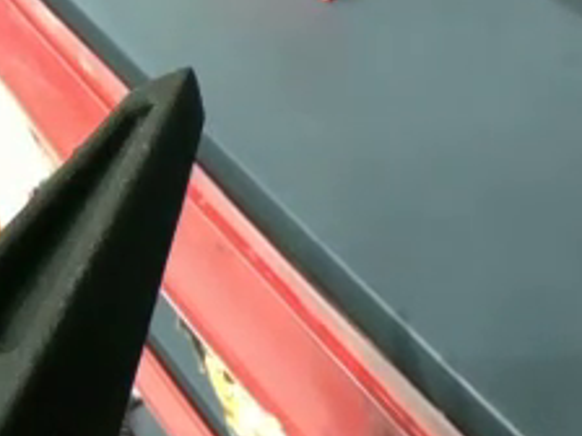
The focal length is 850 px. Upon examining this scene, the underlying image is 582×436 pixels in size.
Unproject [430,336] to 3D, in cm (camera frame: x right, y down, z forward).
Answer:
(3.2, 2.7, 19.6)

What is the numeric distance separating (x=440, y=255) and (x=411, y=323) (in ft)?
0.065

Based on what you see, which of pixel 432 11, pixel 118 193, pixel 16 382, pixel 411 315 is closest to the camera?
pixel 16 382

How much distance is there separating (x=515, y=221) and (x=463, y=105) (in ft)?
0.147

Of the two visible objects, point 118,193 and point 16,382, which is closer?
point 16,382

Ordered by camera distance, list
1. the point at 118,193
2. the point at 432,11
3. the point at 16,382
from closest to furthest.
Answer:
the point at 16,382 < the point at 118,193 < the point at 432,11

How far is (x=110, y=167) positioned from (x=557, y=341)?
11.8 cm

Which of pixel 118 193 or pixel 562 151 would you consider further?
pixel 562 151

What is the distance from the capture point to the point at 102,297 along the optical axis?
0.096 metres

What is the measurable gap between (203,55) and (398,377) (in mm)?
126

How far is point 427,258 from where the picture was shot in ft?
0.686

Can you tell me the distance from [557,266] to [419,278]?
0.033 meters

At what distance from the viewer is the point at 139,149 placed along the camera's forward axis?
109 mm

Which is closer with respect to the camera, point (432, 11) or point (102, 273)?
point (102, 273)

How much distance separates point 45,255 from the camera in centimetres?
9.7

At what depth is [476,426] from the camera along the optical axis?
0.606ft

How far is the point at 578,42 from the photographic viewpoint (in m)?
0.247

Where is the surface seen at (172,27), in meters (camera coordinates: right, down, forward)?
(-0.037, -0.062, 0.284)

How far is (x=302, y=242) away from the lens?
224 millimetres

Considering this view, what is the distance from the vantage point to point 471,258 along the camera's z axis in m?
0.206

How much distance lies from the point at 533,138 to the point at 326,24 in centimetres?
8.3

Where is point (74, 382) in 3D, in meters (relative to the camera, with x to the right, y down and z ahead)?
(-0.020, 0.016, 0.090)

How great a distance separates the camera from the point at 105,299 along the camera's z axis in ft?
0.318
